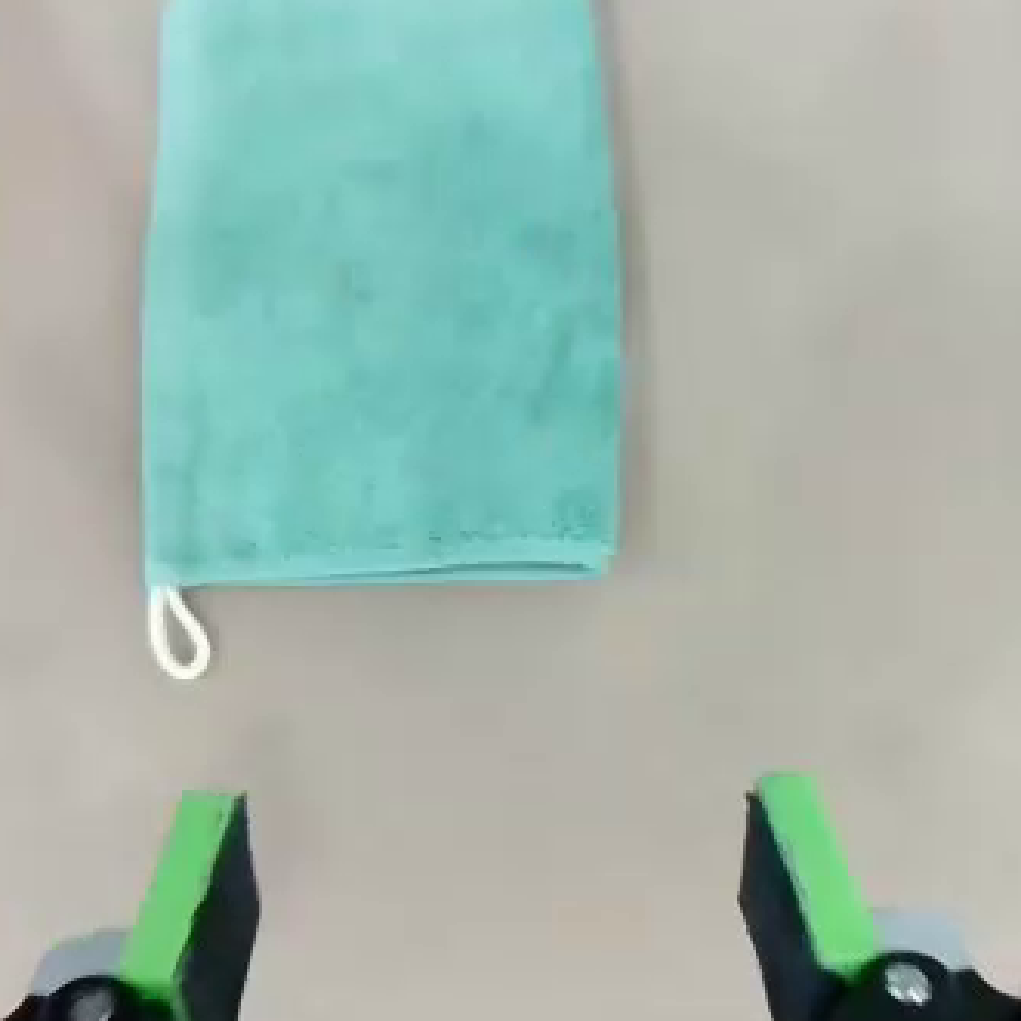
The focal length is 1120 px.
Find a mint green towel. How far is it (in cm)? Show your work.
Position in the image: (384, 337)
Opposite edges: (149, 235), (615, 235)
Size in pixels = 615 − 149 = 466 px
Real size ≈ 17.8 cm
Distance from the camera = focal length × real size ÷ size in pixels = 1120 × 17.8 ÷ 466 = 42.8 cm
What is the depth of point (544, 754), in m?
0.374
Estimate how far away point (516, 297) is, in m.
0.397
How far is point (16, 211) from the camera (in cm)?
41.5
